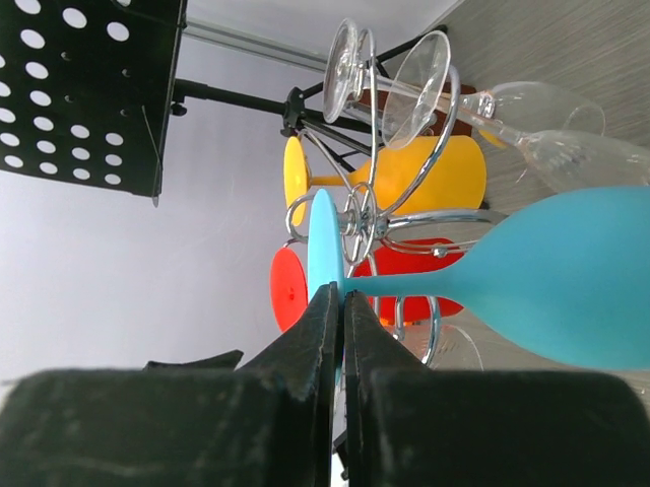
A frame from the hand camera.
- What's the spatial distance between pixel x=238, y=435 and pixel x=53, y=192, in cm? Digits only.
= 93.0
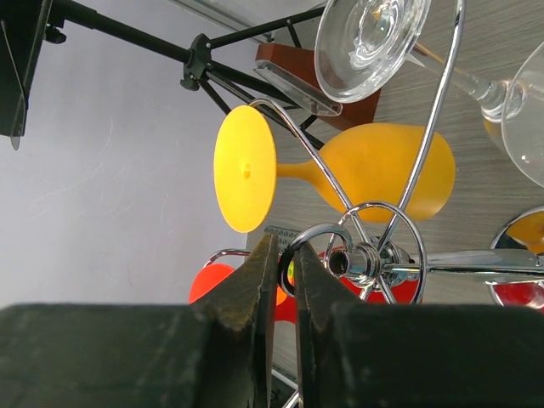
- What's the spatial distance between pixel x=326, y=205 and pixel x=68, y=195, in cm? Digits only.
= 47.4
